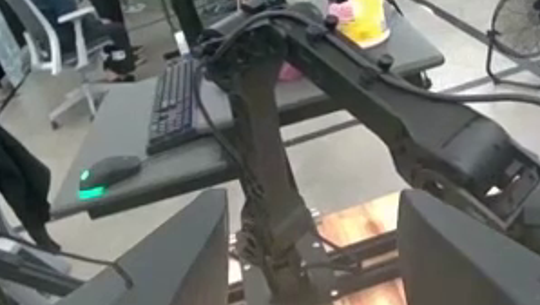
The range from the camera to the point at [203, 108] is 1.08 m.
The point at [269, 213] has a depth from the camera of 0.72 m.
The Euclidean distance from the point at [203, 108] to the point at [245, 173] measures 0.40 m.
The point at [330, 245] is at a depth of 0.86 m.
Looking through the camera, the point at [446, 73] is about 3.35 m away.
